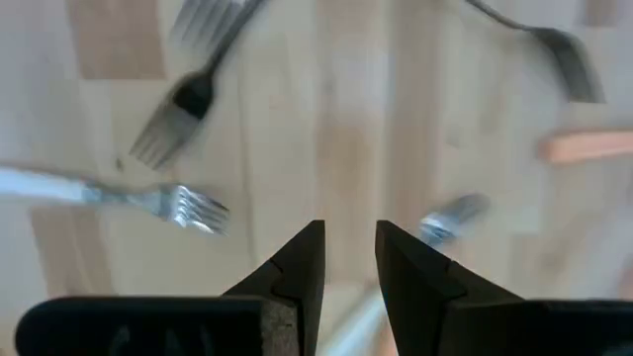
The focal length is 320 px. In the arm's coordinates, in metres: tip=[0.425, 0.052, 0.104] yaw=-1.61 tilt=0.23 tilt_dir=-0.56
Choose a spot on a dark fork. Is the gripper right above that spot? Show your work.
Dark fork: at (178, 109)
Spot straight below the gripper: (315, 181)
Error right in the image ≈ -0.084 m
Error up in the image ≈ 0.047 m
Image right, in the arm's axes = (cos(yaw), sin(yaw)) = (cos(-1.61), sin(-1.61)) = (-0.039, -0.999)
Image up, in the arm's axes = (-sin(yaw), cos(yaw)) = (0.999, -0.039)
Move = error right × image right + error up × image up = -0.084 × (-0.039, -0.999) + 0.047 × (0.999, -0.039) = (0.050, 0.082) m
Goal = tip + move = (0.425, 0.052) + (0.050, 0.082) = (0.475, 0.134) m
Distance to move = √(0.050² + 0.082²) = 0.096 m
Lined up (within 0.02 m)? 0.096 ≥ 0.02, so no
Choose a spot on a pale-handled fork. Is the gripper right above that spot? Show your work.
Pale-handled fork: at (118, 193)
Spot straight below the gripper: (315, 181)
Error right in the image ≈ -0.124 m
Error up in the image ≈ -0.005 m
Image right, in the arm's axes = (cos(yaw), sin(yaw)) = (cos(-1.61), sin(-1.61)) = (-0.039, -0.999)
Image up, in the arm's axes = (-sin(yaw), cos(yaw)) = (0.999, -0.039)
Move = error right × image right + error up × image up = -0.124 × (-0.039, -0.999) + (-0.005) × (0.999, -0.039) = (0.000, 0.124) m
Goal = tip + move = (0.425, 0.052) + (0.000, 0.124) = (0.425, 0.176) m
Distance to move = √(0.000² + 0.124²) = 0.124 m
Lined up (within 0.02 m)? 0.124 ≥ 0.02, so no
